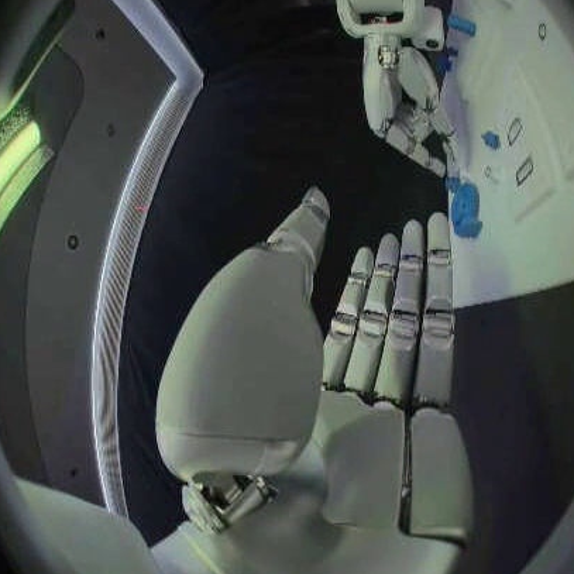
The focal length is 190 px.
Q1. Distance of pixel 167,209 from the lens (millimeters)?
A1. 1073

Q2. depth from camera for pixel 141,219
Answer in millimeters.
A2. 1137

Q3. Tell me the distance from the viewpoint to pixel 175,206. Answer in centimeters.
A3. 104.5

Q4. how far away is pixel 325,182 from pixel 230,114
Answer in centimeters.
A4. 83.9

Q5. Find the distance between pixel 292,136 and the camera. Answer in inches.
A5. 33.4

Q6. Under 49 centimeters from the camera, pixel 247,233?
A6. no

